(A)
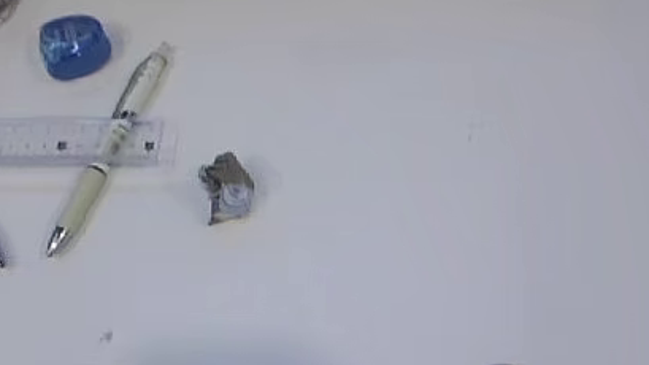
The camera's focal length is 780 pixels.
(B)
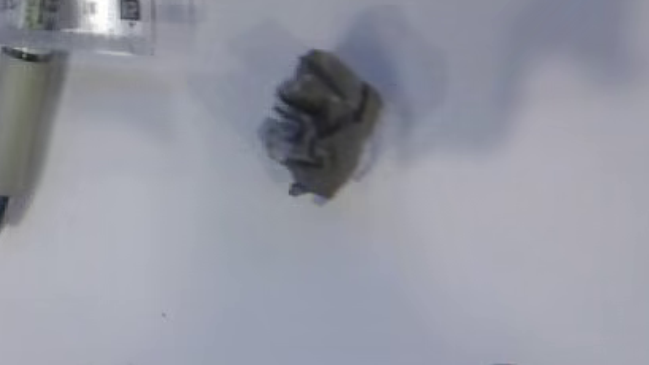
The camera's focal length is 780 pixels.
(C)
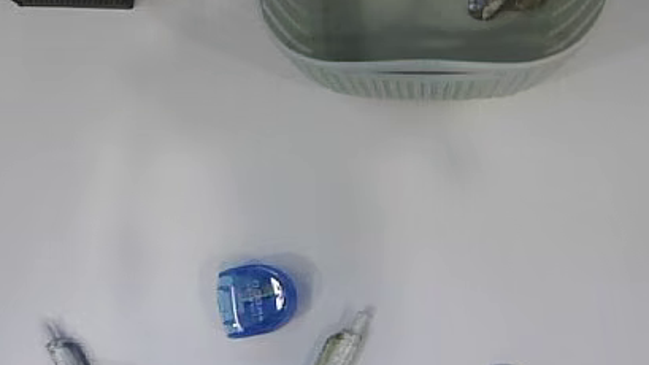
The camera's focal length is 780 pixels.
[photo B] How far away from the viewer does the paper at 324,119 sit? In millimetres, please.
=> 170 mm
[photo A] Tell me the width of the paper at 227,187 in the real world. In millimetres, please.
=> 26 mm
